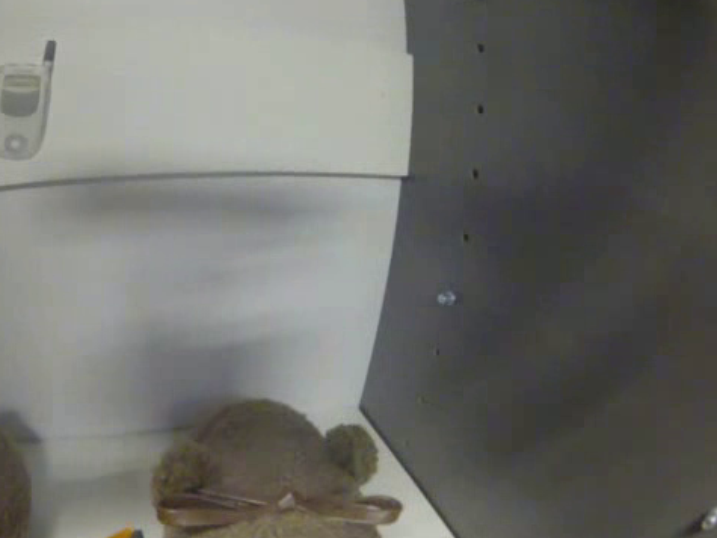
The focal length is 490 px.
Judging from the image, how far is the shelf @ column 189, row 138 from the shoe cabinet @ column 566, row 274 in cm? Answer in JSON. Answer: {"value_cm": 15.4}
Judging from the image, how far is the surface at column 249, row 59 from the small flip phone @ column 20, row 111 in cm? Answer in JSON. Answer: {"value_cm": 9.7}
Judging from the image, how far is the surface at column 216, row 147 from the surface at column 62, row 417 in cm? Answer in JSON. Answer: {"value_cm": 17.3}
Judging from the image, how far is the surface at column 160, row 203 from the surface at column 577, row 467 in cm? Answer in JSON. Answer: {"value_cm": 19.8}
